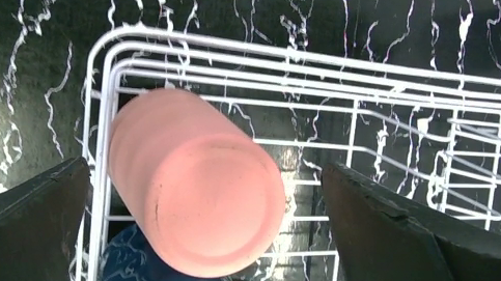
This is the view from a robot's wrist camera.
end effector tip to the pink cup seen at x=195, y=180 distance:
1.2 centimeters
